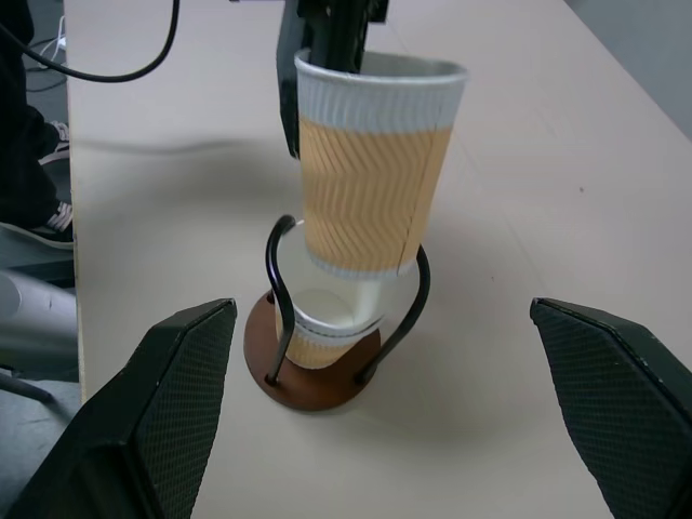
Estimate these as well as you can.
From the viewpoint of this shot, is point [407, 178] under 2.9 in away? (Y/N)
N
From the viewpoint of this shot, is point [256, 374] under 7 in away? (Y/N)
N
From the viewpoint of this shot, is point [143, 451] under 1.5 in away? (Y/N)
N
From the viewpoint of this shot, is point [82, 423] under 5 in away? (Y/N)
Y
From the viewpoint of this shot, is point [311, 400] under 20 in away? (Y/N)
Y
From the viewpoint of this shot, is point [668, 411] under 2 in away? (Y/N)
N
